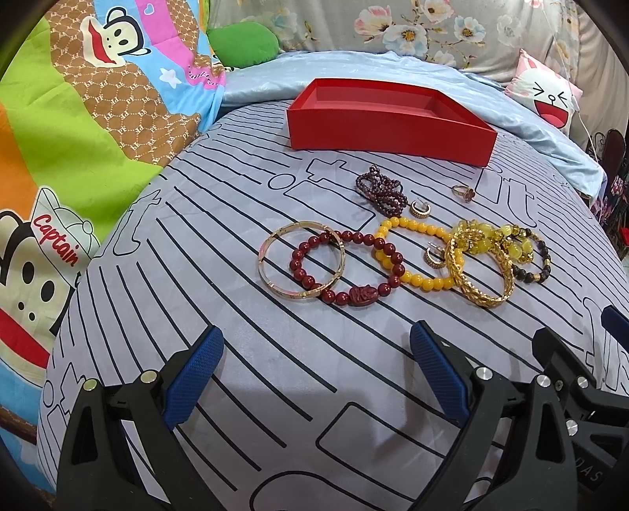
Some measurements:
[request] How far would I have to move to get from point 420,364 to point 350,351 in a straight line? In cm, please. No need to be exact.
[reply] About 4 centimetres.
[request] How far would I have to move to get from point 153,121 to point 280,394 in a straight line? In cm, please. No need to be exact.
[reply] About 45 centimetres.
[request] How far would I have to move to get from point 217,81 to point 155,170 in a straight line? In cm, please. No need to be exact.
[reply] About 35 centimetres.
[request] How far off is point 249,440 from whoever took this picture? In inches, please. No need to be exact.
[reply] About 3 inches.
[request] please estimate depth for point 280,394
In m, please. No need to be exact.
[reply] About 0.10 metres.
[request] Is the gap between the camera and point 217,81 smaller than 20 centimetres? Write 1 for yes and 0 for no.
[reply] 0
